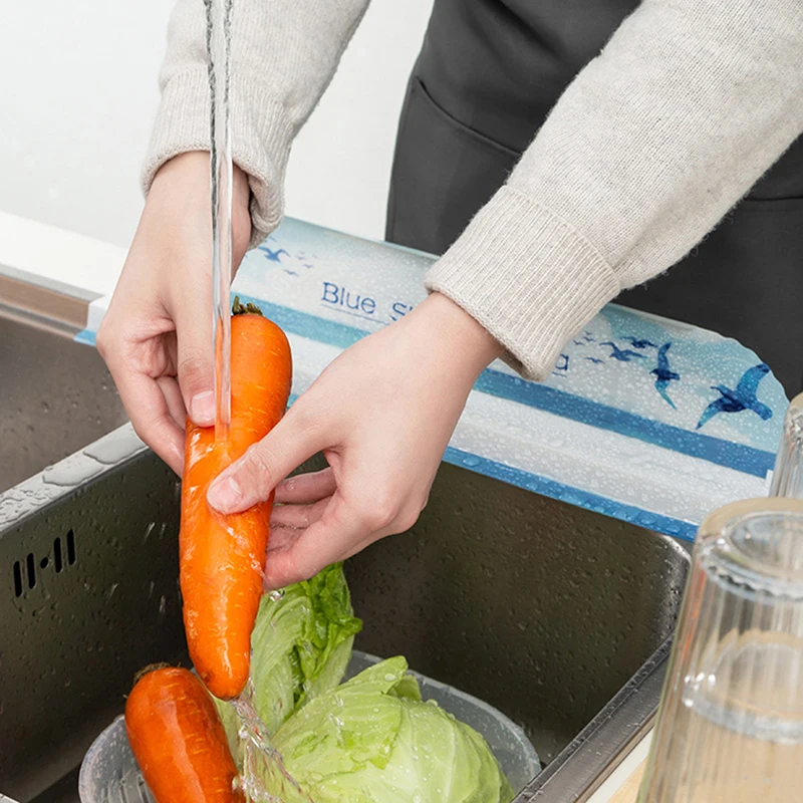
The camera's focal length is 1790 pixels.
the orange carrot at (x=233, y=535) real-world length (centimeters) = 19.7
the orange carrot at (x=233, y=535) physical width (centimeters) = 4.6
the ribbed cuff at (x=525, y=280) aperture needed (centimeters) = 7.9
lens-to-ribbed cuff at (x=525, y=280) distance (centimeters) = 91.9
